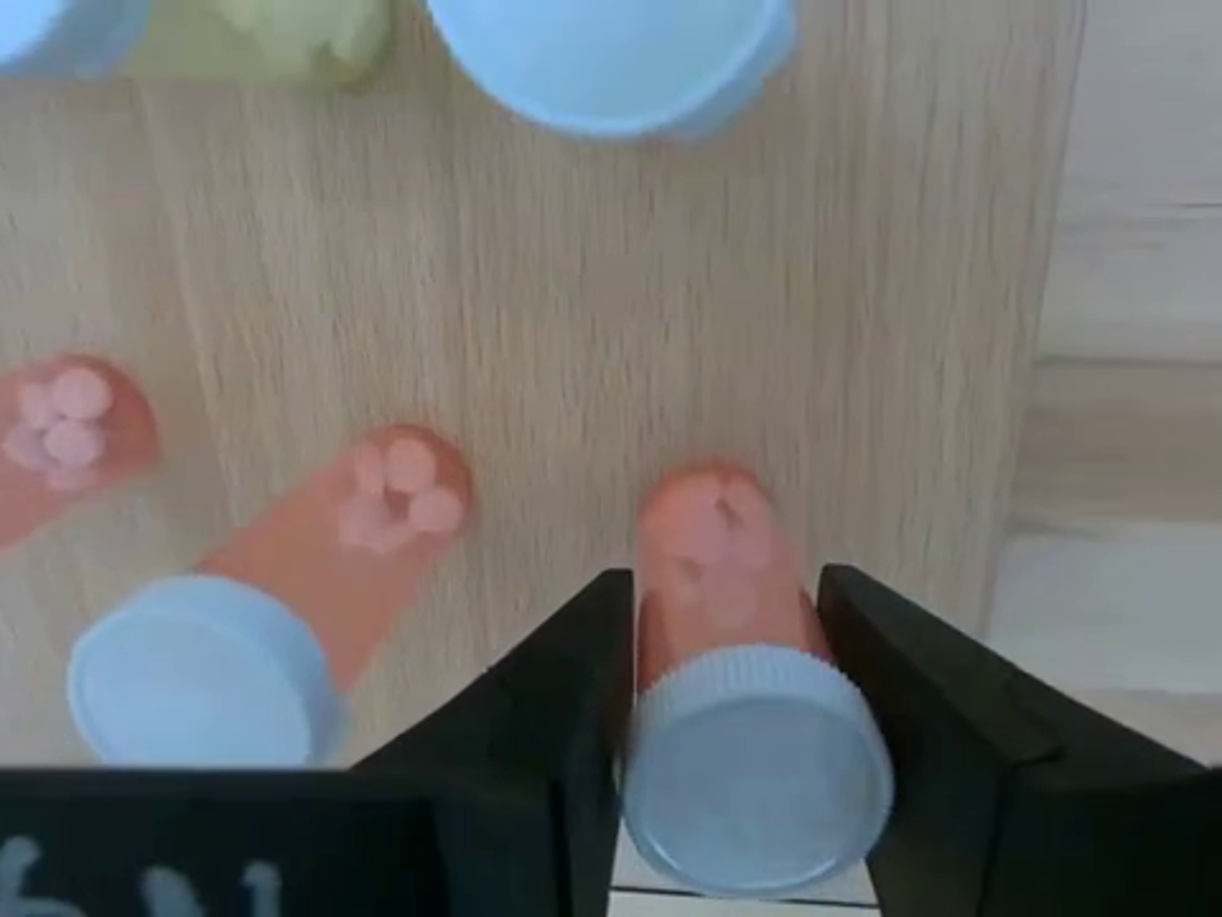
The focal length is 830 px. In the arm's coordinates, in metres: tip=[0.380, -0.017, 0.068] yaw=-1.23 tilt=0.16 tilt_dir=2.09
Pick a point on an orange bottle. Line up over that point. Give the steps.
Orange bottle: at (752, 762)
Where the gripper would land: (723, 604)
Offset right in the image ≈ 0.005 m
Offset up in the image ≈ 0.006 m (measured in the arm's xy plane; from this camera angle, the point appears below the landing spot)
Image right, in the arm's axes = (cos(yaw), sin(yaw)) = (cos(-1.23), sin(-1.23)) = (0.334, -0.942)
Image up, in the arm's axes = (-sin(yaw), cos(yaw)) = (0.942, 0.334)
Move = offset right × image right + offset up × image up = 0.005 × (0.334, -0.942) + 0.006 × (0.942, 0.334) = (0.007, -0.003) m
New position = tip + move = (0.380, -0.017) + (0.007, -0.003) = (0.387, -0.020) m
Length of the move = √(0.007² + (-0.003)²) = 0.008 m
Lined up already (within 0.02 m)? 0.008 < 0.02, so yes
